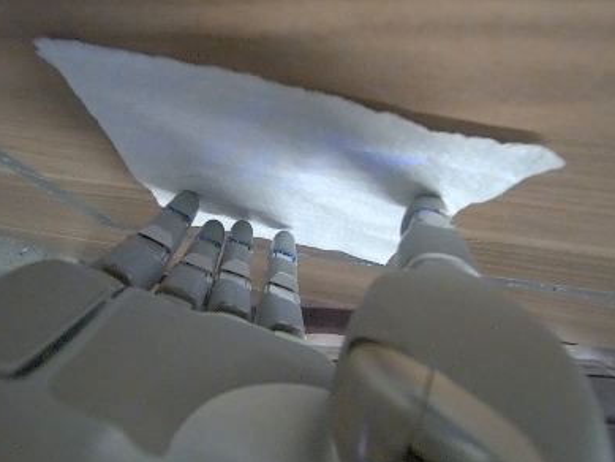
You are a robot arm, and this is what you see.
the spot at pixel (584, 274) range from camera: 0.216 meters.
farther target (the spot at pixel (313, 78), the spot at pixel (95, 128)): The spot at pixel (95, 128).
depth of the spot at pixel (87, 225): 0.309 meters.
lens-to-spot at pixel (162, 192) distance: 0.190 meters.
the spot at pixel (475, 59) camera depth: 0.084 meters.
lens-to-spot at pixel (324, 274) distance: 0.337 meters.
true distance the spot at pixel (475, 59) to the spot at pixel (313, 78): 0.040 meters.
